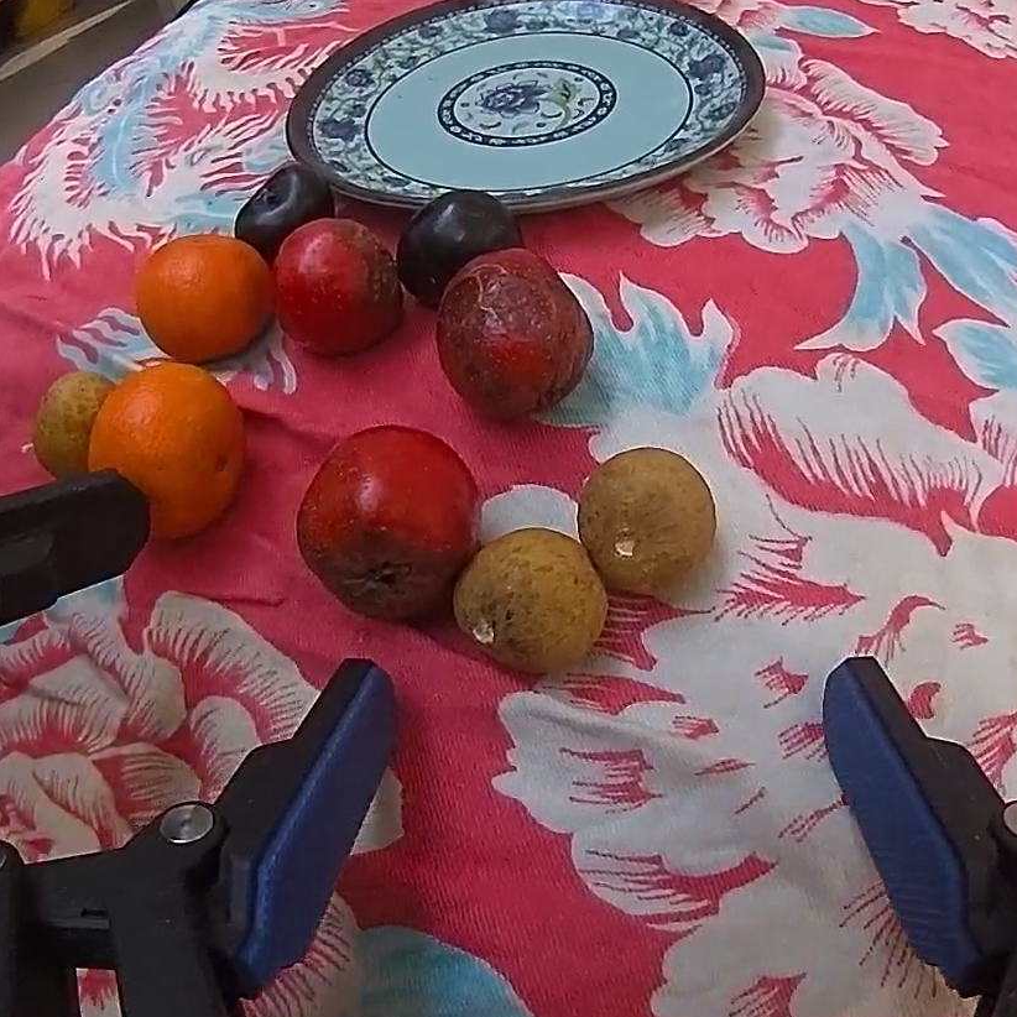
Query: A vertical line starts at the photo's centre and slides sideways. To cross the red flowered cloth at (1006, 351) before reaching a side edge, which way should it slide, right or left?
Result: Right.
Query: Which way should the red flowered cloth at (1006, 351) slide to get farther from the centre of the photo, left or right?
Result: Right.
